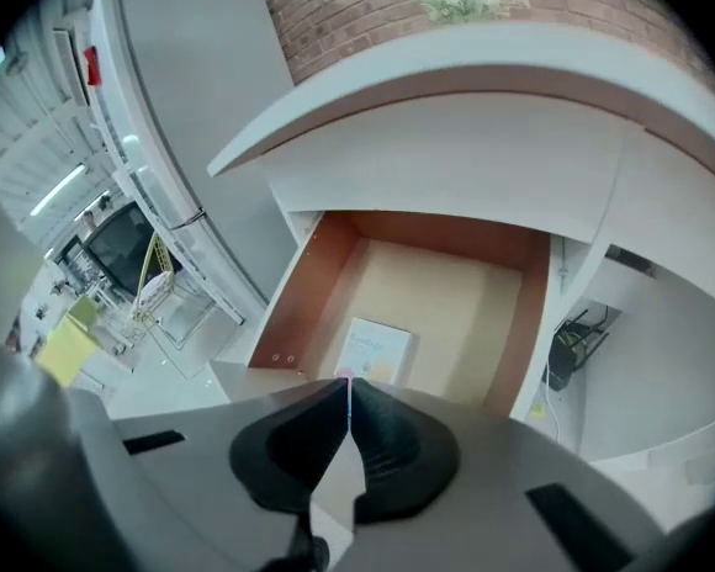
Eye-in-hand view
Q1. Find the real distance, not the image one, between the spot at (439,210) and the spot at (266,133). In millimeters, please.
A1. 125 millimeters.

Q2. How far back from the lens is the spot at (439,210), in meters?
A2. 0.122 meters.

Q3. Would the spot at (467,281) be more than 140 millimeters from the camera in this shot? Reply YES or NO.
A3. YES.

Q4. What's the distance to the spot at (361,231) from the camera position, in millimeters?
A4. 320 millimeters.

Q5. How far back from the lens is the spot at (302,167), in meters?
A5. 0.161 meters.

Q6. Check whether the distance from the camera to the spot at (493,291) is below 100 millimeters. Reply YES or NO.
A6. NO.

